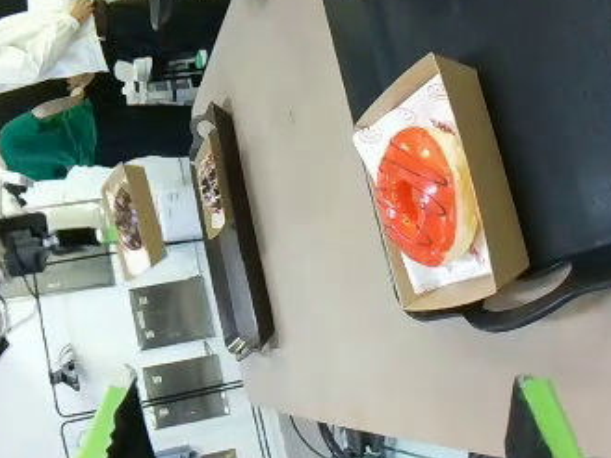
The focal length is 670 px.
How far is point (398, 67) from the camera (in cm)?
49.5
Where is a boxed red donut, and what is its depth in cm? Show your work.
Position in the image: (424, 139)
Endpoints: (405, 73), (470, 303)
Apparent size = sqrt((470 - 405)**2 + (303 - 73)**2) = 239 px
Physical size ~ 14.9 cm
Depth = focal length * physical size / apparent size = 670 * 14.9 / 239 = 41.8 cm
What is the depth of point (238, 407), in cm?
457.7
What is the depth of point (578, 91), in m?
0.32
